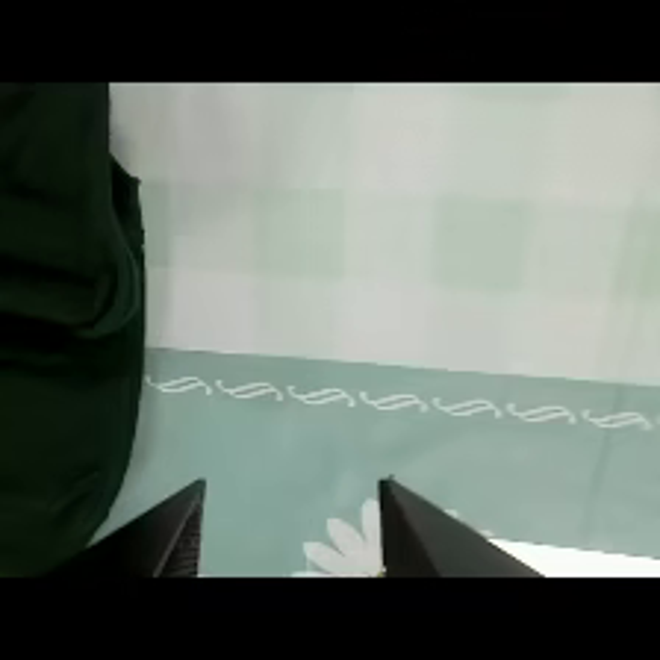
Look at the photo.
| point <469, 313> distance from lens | 330 mm |
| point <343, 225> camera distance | 319 mm |
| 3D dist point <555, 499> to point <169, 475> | 209 mm |
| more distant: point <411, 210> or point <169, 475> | Point <169, 475> |
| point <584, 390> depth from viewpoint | 341 mm |
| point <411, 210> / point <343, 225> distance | 32 mm |
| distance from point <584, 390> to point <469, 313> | 72 mm |
